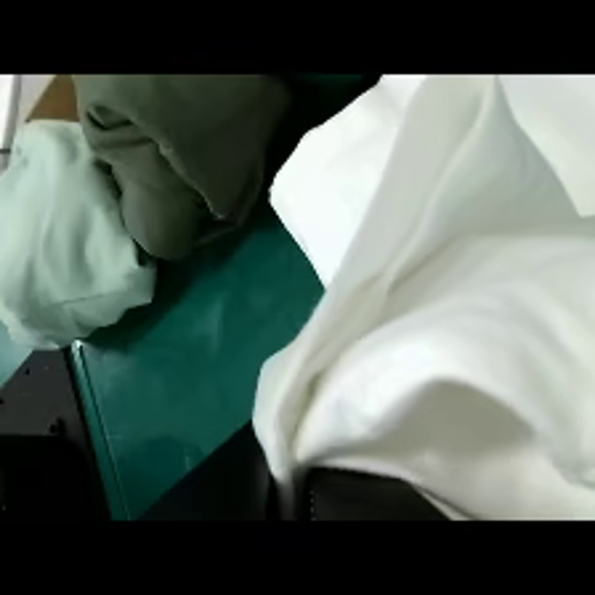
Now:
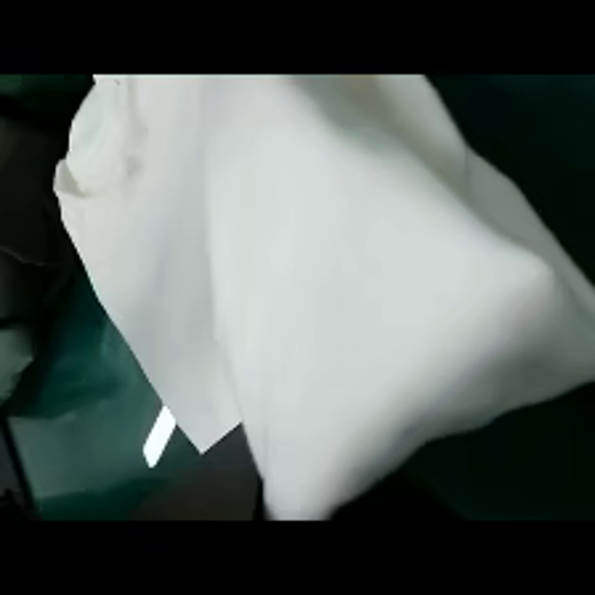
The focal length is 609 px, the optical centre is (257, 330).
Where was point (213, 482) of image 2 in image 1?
on the gripper
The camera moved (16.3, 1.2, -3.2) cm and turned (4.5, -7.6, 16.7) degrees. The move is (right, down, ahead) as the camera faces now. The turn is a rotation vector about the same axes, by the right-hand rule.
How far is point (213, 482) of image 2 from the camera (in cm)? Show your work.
Same point in image 1: it moves with the camera, so can't triangulate
Estimated depth: about 11.8 cm
